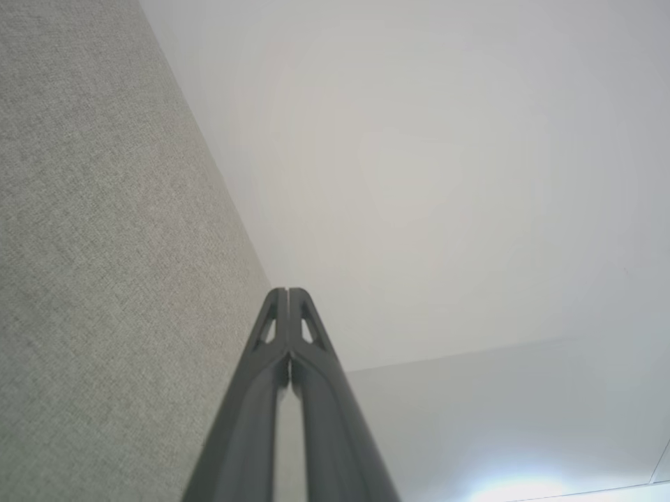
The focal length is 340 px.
**Question:** what depth is the point at (137, 262) at
(in meters)
**Answer:** About 0.205 m.

**Question:** what depth is the point at (181, 457) at
(in meters)
**Answer:** About 0.197 m.

**Question:** what depth is the point at (408, 353) at
(in meters)
**Answer:** About 0.792 m.

**Question:** what depth is the point at (13, 256) at
(in meters)
**Answer:** About 0.130 m.

**Question:** what depth is the point at (416, 358) at
(in meters)
**Answer:** About 0.797 m.

